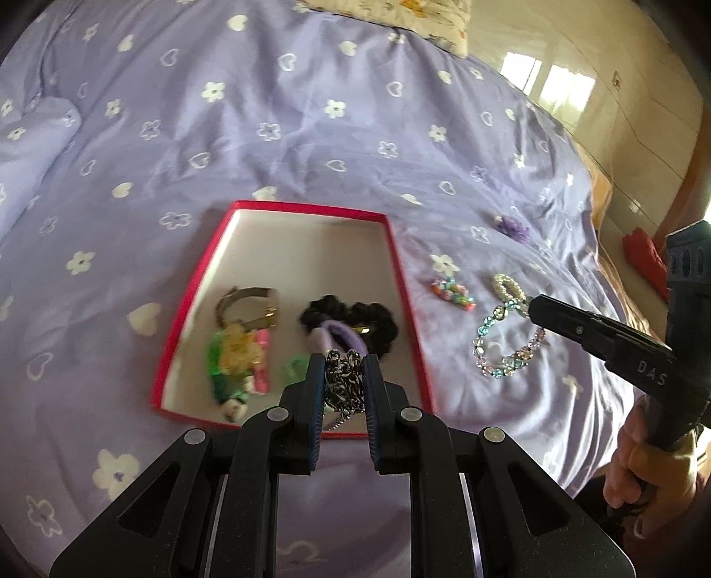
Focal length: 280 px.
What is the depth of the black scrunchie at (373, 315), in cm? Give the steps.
Actual size ≈ 8.5 cm
Opposite edges: (309, 304), (396, 337)
Size in pixels = √((396 - 309)² + (337 - 304)²) = 93 px
Distance from the camera = focal length × actual size / size in pixels = 280 × 8.5 / 93 = 25.6 cm
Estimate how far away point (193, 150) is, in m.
0.381
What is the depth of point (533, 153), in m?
0.553
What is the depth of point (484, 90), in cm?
49.4
